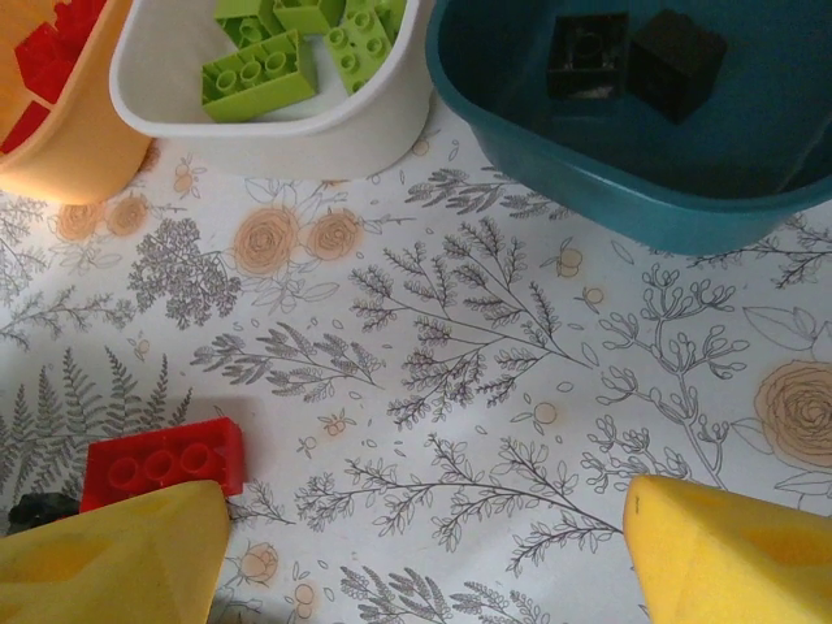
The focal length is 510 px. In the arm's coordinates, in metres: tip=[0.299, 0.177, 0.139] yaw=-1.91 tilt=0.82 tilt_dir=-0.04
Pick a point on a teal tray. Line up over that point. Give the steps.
Teal tray: pixel (624, 215)
Going straight down, the gripper lands at: (515, 495)
Offset right in the image ≈ 0.053 m
Offset up in the image ≈ 0.097 m
Image right, in the arm's axes = (cos(yaw), sin(yaw)) = (cos(-1.91), sin(-1.91)) = (-0.333, -0.943)
Image up, in the arm's axes = (-sin(yaw), cos(yaw)) = (0.943, -0.333)
Move = offset right · image right + offset up · image up = 0.053 · (-0.333, -0.943) + 0.097 · (0.943, -0.333) = (0.074, -0.082) m
Goal = tip + move = (0.299, 0.177) + (0.074, -0.082) = (0.373, 0.095) m
Distance to move = √(0.074² + (-0.082)²) = 0.110 m
Lined up already (within 0.02 m)? 0.110 ≥ 0.02, so no
